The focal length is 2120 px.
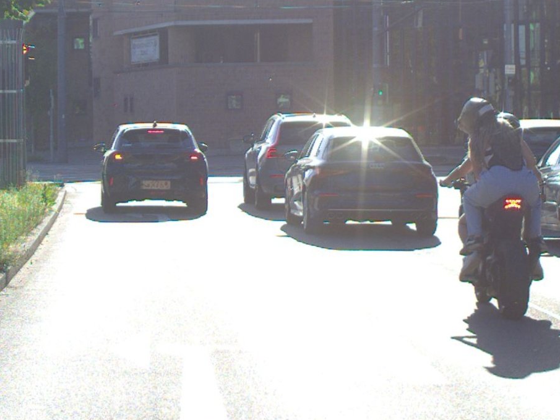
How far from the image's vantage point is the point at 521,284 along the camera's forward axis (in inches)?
628

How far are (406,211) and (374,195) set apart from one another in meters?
0.46

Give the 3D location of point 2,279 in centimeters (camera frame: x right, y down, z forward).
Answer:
(-240, 60, 1832)

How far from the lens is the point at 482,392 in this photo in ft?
39.8

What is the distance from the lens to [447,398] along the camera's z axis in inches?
460

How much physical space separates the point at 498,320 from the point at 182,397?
533 centimetres

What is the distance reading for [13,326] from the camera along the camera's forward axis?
1530 centimetres

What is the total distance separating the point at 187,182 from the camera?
3397 cm

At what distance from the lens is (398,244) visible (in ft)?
85.5

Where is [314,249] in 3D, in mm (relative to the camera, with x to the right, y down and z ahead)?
(396, 460, 24758)

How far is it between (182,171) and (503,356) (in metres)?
20.1

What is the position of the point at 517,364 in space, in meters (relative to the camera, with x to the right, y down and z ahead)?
(1.51, 0.97, 13.57)

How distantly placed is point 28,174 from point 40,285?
2013 cm

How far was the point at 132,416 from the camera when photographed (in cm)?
1089

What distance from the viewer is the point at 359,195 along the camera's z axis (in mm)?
27334

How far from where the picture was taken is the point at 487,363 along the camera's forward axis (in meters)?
13.5

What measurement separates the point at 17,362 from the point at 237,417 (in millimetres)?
2567
